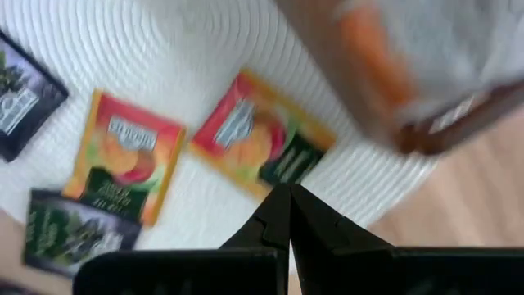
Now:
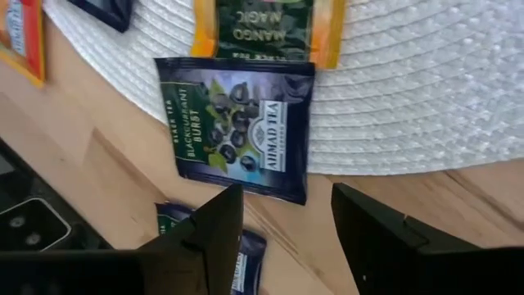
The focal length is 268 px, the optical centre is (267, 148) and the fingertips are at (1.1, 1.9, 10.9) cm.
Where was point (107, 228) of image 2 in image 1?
out of view
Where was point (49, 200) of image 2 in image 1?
out of view
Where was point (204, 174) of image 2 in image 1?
[48, 267]
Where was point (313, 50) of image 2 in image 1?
[143, 215]
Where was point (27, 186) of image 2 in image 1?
out of view
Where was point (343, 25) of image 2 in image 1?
[161, 207]
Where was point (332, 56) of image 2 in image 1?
[153, 220]
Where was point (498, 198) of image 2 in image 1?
out of view
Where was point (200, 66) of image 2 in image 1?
[68, 201]
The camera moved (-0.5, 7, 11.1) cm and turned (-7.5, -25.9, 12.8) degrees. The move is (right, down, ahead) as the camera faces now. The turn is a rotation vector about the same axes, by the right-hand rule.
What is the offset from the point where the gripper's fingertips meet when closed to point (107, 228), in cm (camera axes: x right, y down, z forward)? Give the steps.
In image 1: out of view, so can't triangulate
Depth by eye ≈ 21.9 cm
Right of the camera = (x - centre x) · depth / focal length = (107 - 267) · 21.9 / 268 = -13.1 cm
Down from the camera = (y - centre y) · depth / focal length = (228 - 148) · 21.9 / 268 = 6.5 cm
Offset = (right, down, depth) - fingertips = (-13.1, 6.5, 21.9) - (1.1, 1.9, 10.9) = (-14.2, 4.6, 11.0) cm
Is that point where the fingertips would close? no
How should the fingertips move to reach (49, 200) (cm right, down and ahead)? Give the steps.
In image 1: out of view, so can't triangulate
Depth by eye ≈ 21.5 cm
Right of the camera ≈ -17.8 cm
Down from the camera ≈ 4.3 cm
Offset = (right, down, depth) - fingertips = (-17.8, 4.3, 21.5) - (1.1, 1.9, 10.9) = (-18.9, 2.4, 10.6) cm
Is that point where the fingertips would close? no
